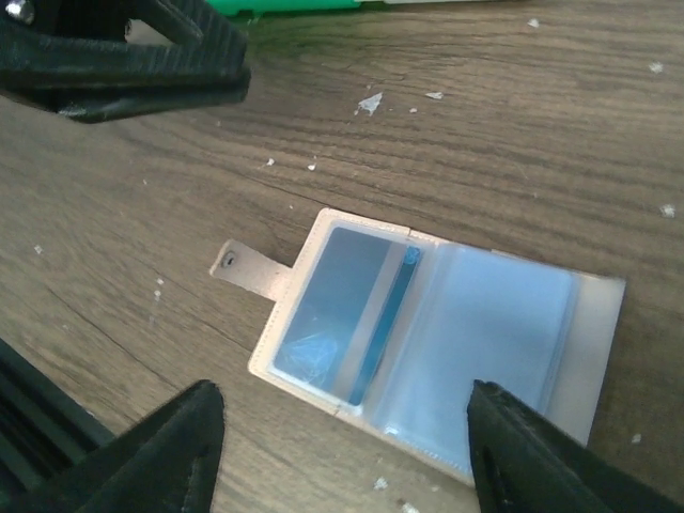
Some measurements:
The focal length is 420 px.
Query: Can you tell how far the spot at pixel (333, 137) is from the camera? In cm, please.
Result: 27.7
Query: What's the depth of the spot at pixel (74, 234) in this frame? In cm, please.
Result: 32.8
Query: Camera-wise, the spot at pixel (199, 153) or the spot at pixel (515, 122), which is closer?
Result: spot at pixel (515, 122)
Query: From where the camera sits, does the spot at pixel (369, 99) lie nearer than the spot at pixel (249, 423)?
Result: no
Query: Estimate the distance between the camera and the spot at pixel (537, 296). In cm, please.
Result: 18.5
